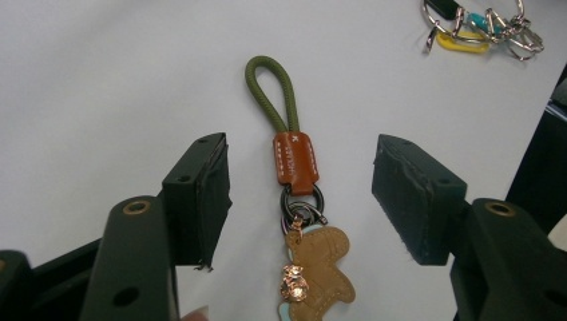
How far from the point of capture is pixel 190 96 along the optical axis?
0.636 ft

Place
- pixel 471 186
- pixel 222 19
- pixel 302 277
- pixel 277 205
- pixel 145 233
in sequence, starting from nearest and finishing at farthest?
pixel 145 233, pixel 302 277, pixel 277 205, pixel 471 186, pixel 222 19

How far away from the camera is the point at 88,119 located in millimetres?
177

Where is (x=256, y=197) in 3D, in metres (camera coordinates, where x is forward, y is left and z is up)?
(0.176, 0.017, -0.022)

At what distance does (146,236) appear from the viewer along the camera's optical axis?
0.06m

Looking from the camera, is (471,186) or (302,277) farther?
(471,186)

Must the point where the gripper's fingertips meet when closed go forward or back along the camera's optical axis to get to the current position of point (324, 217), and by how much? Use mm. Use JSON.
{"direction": "forward", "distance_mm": 59}

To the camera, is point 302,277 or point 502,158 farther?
point 502,158

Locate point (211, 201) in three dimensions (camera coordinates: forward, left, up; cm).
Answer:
(8.8, 2.2, -1.2)

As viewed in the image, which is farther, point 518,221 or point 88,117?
point 88,117

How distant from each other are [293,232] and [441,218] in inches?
3.66

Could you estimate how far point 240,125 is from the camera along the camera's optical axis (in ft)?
0.63

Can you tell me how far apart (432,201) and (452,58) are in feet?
0.74

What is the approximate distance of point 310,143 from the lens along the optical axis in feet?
0.60

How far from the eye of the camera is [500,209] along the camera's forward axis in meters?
0.07

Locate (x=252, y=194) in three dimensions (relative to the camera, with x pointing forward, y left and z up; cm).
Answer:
(17.6, 1.9, -2.0)

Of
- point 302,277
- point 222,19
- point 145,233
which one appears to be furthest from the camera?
point 222,19

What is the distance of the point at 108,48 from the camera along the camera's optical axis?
19.8 cm

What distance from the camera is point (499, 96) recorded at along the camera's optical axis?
241mm

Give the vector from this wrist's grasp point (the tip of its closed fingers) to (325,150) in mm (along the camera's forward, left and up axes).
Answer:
(88, -24, 2)

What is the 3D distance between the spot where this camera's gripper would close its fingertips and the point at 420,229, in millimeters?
49

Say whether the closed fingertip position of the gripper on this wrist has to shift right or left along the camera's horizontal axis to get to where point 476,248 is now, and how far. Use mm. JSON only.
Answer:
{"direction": "right", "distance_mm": 40}

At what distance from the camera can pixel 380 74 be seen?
0.750 ft

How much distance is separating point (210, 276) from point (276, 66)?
0.14m

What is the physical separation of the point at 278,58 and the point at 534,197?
290 mm

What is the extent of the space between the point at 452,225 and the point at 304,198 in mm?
105

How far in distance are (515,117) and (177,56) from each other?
0.883ft
